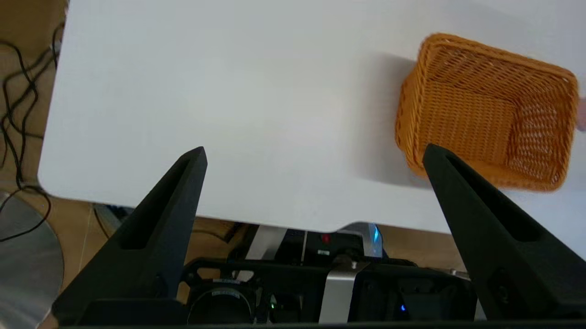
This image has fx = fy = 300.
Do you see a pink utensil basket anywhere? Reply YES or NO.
NO
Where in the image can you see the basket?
x=485, y=114
